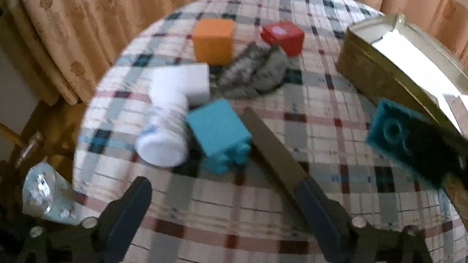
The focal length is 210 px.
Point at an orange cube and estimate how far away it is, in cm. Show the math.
Pixel: (213, 34)
Edge pixels: (192, 40), (232, 42)
Size in pixels = sqrt((232 - 192)^2 + (42 - 40)^2) = 40 px
Real size ≈ 4.0 cm
Distance from the camera = focal length * real size / size in pixels = 210 * 4.0 / 40 = 21.0 cm
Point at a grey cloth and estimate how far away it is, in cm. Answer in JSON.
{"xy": [259, 70], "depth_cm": 16.9}
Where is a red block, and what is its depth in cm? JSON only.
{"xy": [284, 33], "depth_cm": 20.4}
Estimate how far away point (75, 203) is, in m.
0.131
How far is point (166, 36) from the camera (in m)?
0.251
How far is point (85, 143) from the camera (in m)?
0.163
